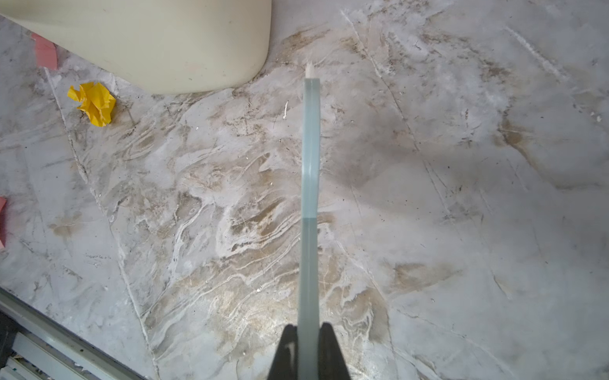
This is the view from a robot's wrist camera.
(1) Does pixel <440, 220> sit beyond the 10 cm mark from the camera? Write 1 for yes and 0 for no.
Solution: 1
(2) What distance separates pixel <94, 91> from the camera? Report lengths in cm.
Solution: About 34.8 cm
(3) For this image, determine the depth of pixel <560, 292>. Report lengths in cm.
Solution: About 20.6 cm
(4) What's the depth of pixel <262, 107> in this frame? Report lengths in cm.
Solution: About 29.4 cm
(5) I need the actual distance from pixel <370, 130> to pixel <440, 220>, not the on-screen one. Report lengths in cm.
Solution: About 10.2 cm
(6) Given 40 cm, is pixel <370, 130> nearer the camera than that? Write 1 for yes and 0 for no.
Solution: 1
